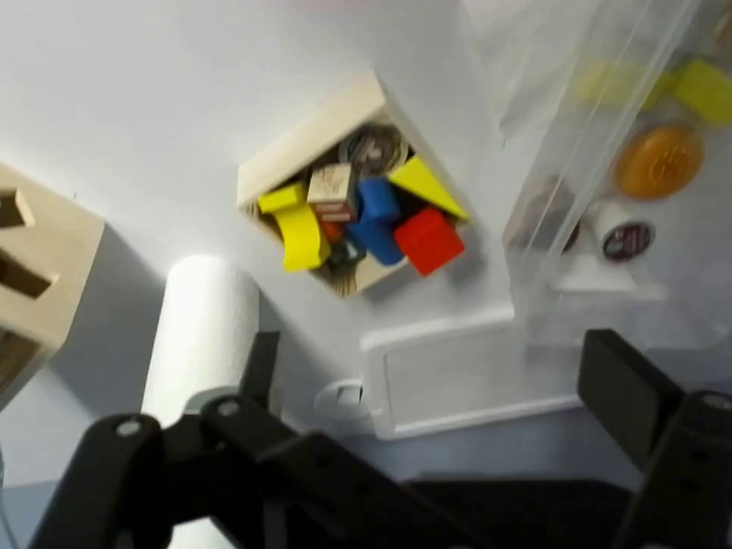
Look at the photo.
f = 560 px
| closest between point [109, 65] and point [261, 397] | point [261, 397] |
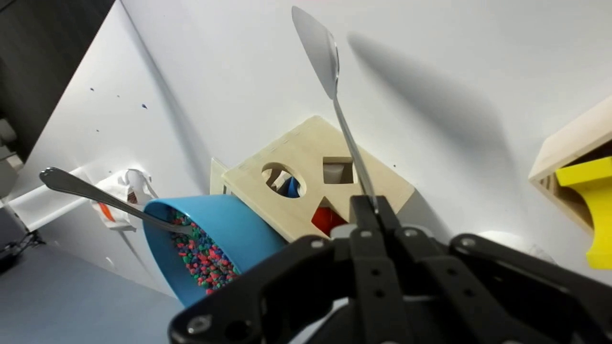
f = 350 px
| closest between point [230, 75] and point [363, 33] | point [363, 33] |
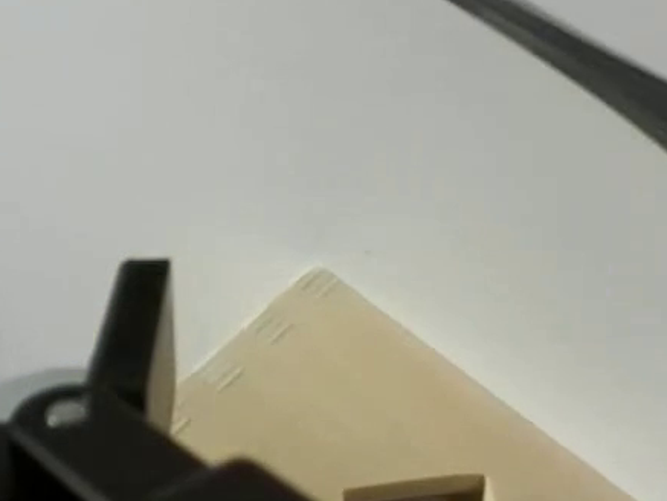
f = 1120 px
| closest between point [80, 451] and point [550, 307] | point [80, 451] |
